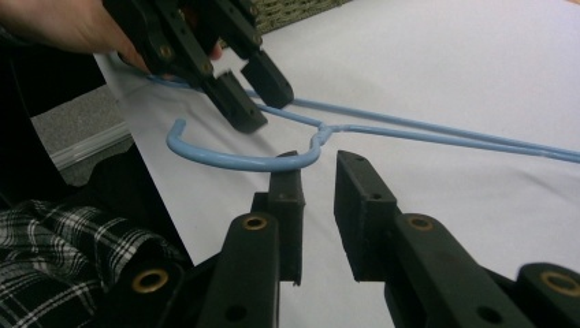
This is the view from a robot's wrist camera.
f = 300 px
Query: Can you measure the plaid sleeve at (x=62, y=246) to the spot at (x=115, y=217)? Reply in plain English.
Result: It's about 4.5 cm.
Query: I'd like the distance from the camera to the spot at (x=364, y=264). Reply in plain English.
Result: The depth is 7.7 cm.
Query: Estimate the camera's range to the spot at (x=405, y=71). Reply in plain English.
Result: 29.1 cm or so.
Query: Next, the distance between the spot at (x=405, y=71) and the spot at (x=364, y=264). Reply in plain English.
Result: Close to 26.1 cm.
